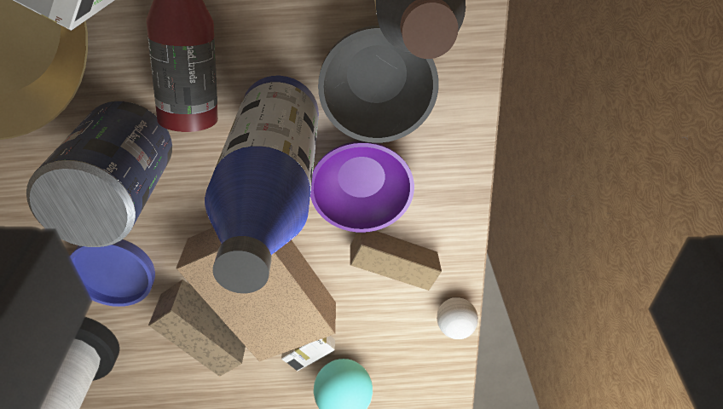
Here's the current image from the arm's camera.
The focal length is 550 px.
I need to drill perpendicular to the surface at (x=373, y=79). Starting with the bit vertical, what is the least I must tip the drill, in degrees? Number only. 0
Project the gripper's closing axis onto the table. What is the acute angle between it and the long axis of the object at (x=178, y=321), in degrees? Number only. 53
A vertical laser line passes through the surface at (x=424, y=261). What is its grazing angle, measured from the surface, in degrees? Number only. 1
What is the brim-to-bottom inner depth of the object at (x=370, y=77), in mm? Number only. 30
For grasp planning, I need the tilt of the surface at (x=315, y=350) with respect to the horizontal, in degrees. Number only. 0
